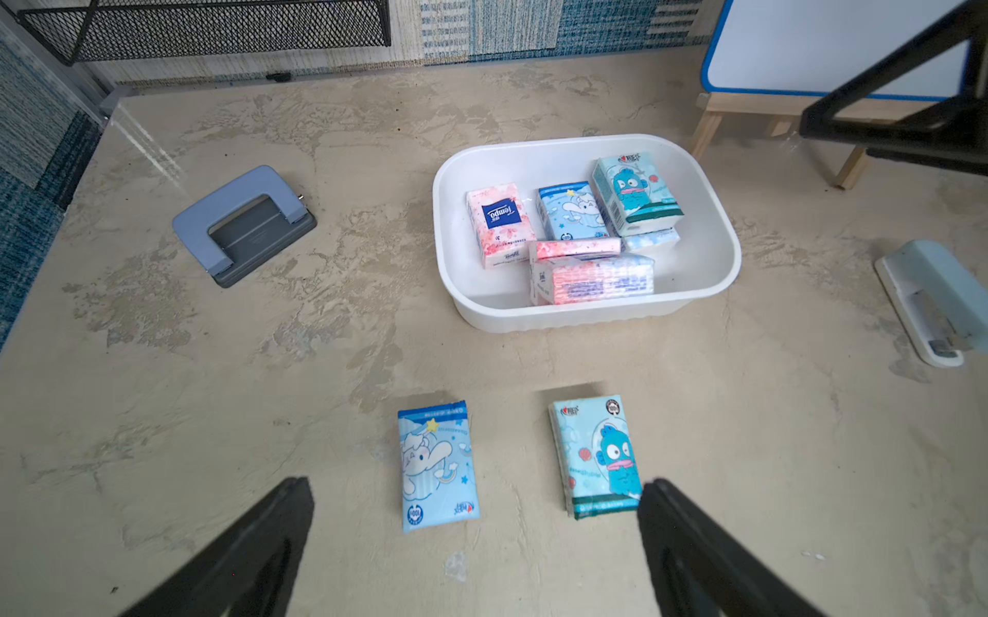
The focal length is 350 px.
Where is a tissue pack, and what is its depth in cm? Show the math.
Position in the image: (434, 429)
Edges: (402, 471), (472, 461)
Apparent size = sqrt((472 - 402)**2 + (471 - 461)**2) = 71 px
Actual size ~ 4.8 cm
Depth = focal length * actual size / apparent size = 350 * 4.8 / 71 = 23.7 cm
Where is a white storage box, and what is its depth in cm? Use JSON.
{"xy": [698, 268], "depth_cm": 31.1}
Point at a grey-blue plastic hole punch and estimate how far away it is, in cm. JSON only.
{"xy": [234, 247], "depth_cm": 32.6}
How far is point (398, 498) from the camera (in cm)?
25.1
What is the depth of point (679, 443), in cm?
27.1
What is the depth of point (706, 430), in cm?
27.6
